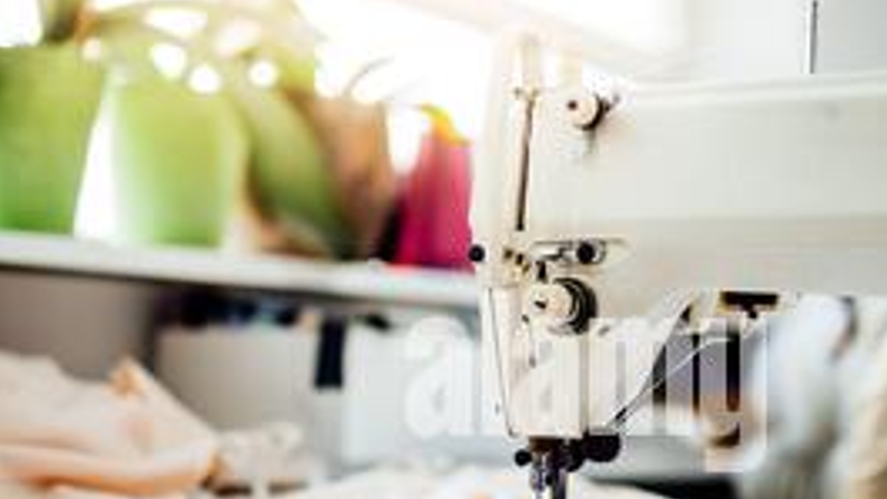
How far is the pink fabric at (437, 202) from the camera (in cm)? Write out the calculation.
Edge pixels: (441, 117), (430, 268)
Real size ~ 22.7 cm
Apparent size = sqrt((441 - 430)**2 + (268 - 117)**2) = 151 px
Focal length ~ 1170 px
Depth = focal length * real size / apparent size = 1170 * 22.7 / 151 = 175.9 cm
